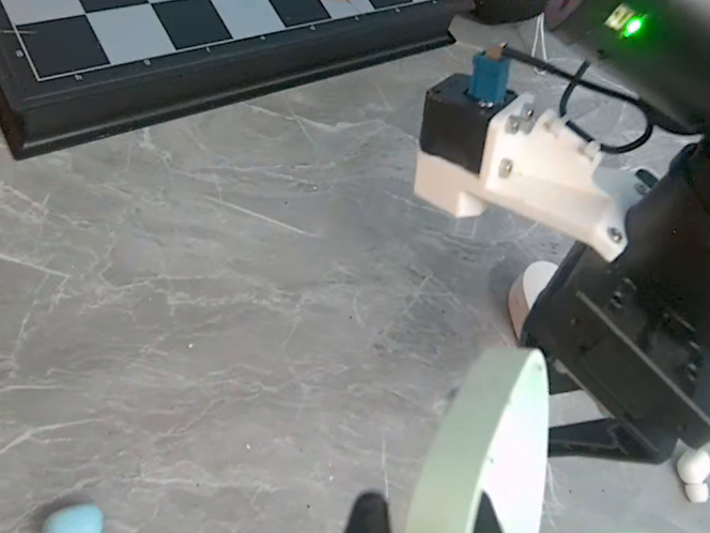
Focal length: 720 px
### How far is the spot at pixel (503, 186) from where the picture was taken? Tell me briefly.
From the viewpoint of this photo, the spot at pixel (503, 186) is 27.6 cm away.

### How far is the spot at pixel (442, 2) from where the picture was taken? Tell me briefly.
From the viewpoint of this photo, the spot at pixel (442, 2) is 49.9 cm away.

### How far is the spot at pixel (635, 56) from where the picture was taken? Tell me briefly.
From the viewpoint of this photo, the spot at pixel (635, 56) is 19.2 cm away.

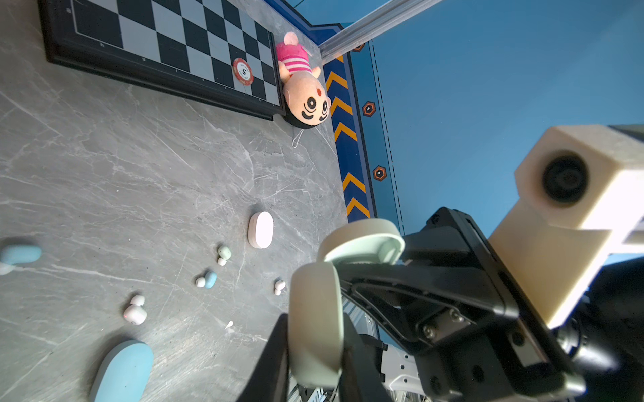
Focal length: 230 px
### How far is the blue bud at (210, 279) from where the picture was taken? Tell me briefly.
From the viewpoint of this photo, the blue bud at (210, 279) is 31.2 cm away.

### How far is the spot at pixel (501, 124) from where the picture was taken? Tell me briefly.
From the viewpoint of this photo, the spot at pixel (501, 124) is 56.4 cm away.

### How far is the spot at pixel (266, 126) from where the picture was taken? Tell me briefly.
From the viewpoint of this photo, the spot at pixel (266, 126) is 46.5 cm away.

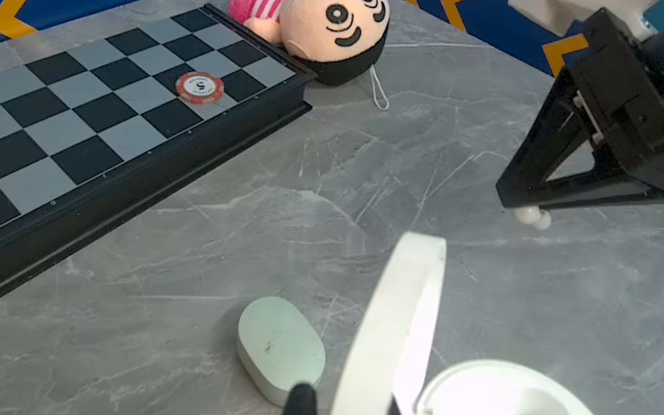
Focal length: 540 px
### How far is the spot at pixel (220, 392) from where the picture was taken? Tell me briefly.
From the viewpoint of this photo, the spot at pixel (220, 392) is 33.7 cm away.

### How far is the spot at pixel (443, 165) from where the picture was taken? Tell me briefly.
From the viewpoint of this photo, the spot at pixel (443, 165) is 50.5 cm away.

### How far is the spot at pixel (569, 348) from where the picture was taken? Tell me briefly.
From the viewpoint of this photo, the spot at pixel (569, 348) is 39.7 cm away.

